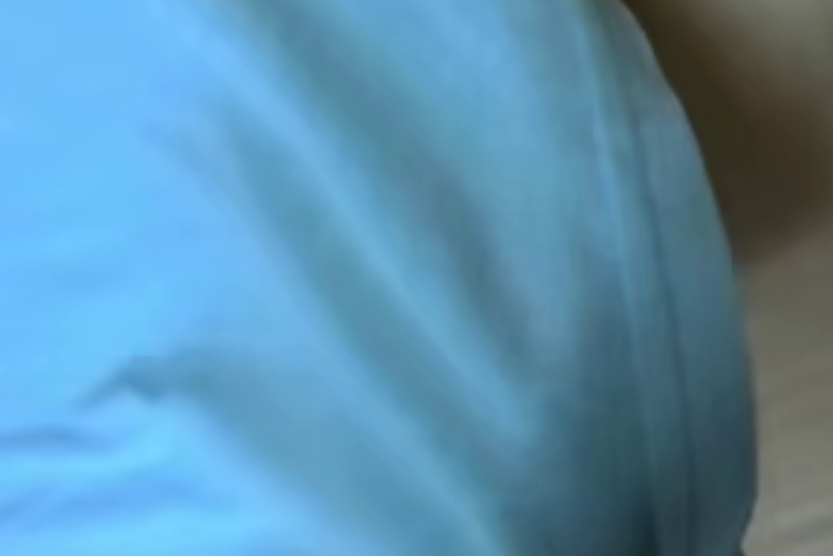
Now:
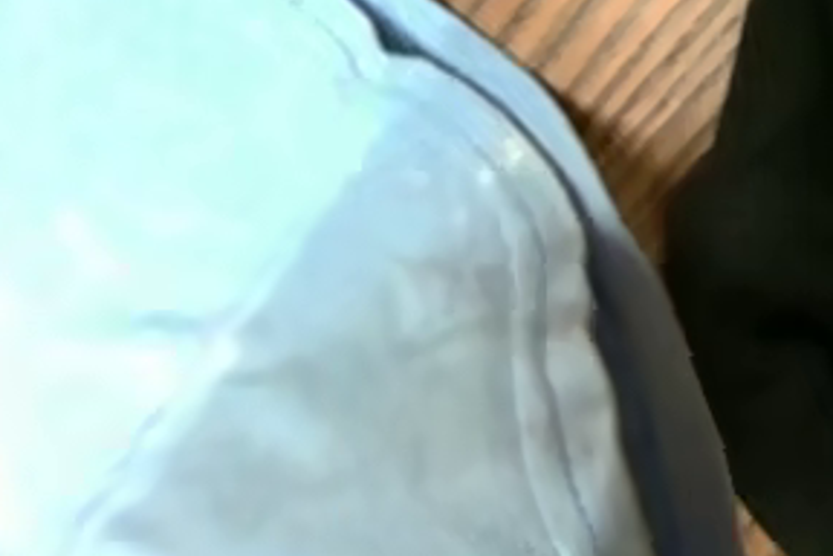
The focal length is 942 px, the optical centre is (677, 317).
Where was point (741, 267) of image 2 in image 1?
out of view
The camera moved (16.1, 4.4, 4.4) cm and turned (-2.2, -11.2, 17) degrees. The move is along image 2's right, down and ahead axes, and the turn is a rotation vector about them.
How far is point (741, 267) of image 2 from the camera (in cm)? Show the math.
In image 1: out of view, so can't triangulate
Depth by eye ~ 17.2 cm
